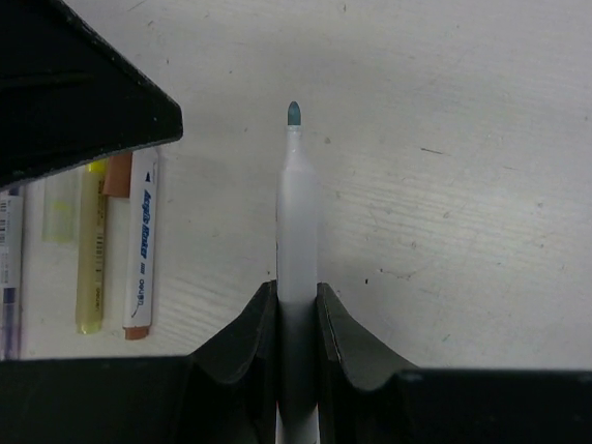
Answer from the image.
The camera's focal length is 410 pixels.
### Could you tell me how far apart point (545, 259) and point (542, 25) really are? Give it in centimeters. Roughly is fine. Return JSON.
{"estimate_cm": 11}

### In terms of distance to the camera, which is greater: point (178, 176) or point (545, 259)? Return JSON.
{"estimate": "point (178, 176)"}

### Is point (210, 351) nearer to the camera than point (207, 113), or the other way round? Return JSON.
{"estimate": "point (210, 351)"}

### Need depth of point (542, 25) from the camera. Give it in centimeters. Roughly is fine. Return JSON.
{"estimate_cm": 18}

